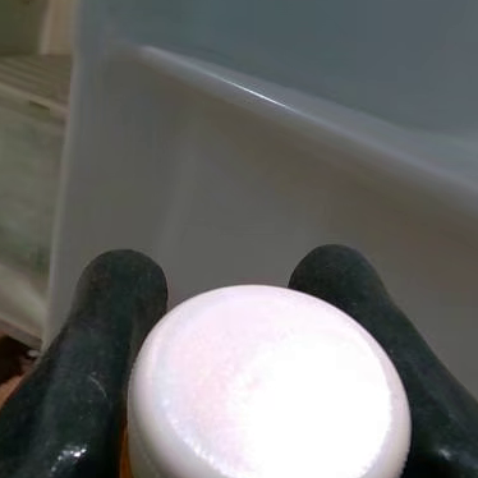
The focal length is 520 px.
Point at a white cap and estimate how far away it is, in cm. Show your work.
Position in the image: (267, 408)
Opposite edges: (128, 430), (409, 430)
Size in the image = 409 - 128 = 281 px
Actual size: about 3.1 cm
Depth = focal length * actual size / size in the image = 520 * 3.1 / 281 = 5.7 cm
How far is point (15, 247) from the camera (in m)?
0.707
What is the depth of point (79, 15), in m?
0.283
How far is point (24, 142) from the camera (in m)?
0.622
